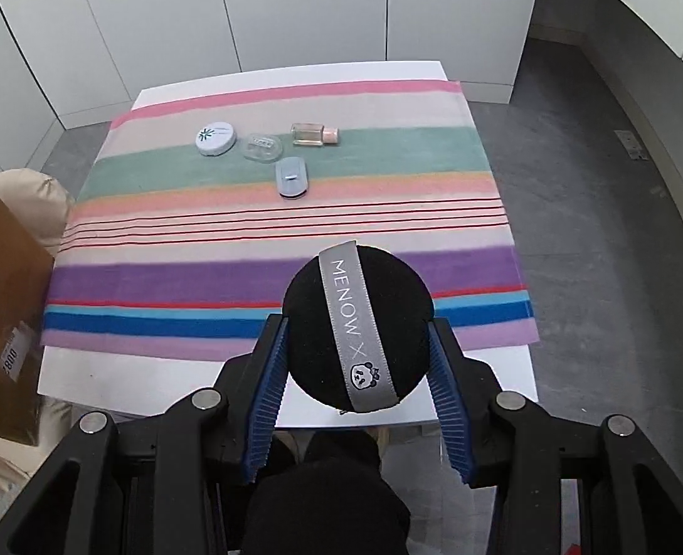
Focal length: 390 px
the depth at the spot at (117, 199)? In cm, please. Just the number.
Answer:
46.5
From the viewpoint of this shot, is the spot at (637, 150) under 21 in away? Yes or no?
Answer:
no
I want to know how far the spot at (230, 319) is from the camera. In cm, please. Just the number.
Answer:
38.1
